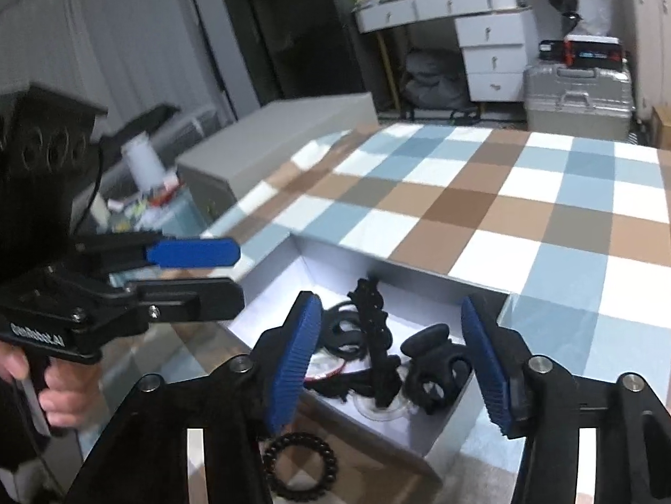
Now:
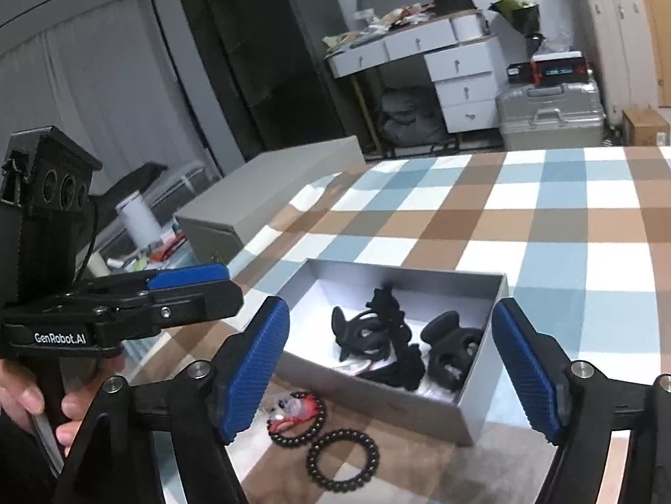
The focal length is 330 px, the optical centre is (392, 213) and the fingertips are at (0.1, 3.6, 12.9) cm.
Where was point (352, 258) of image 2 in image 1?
[345, 231]
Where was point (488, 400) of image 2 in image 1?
[466, 431]
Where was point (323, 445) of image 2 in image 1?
[281, 447]
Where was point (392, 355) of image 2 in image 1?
[368, 360]
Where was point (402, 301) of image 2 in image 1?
[387, 299]
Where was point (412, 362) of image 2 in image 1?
[388, 375]
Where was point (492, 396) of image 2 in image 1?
[471, 427]
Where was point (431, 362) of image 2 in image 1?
[409, 378]
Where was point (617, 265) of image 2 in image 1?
[637, 289]
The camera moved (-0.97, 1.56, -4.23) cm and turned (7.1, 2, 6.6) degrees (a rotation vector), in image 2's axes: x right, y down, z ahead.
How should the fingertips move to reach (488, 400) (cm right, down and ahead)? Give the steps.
Match in image 1: (466, 431)
Lens distortion: too large to triangulate
Depth by eye ≈ 17.6 cm
Right of the camera ≈ 5.9 cm
Down from the camera ≈ 11.6 cm
Offset = (right, down, depth) - fingertips = (5.9, 11.6, 17.6) - (0.1, 3.6, 12.9) = (5.8, 8.0, 4.7) cm
Would closing now pinch that exact spot? no
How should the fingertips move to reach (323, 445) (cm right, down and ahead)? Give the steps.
Match in image 1: (281, 447)
Lens distortion: too large to triangulate
Depth by eye ≈ 18.5 cm
Right of the camera ≈ -4.8 cm
Down from the camera ≈ 16.1 cm
Offset = (right, down, depth) - fingertips = (-4.8, 16.1, 18.5) - (0.1, 3.6, 12.9) = (-4.9, 12.5, 5.6) cm
Would closing now pinch that exact spot? no
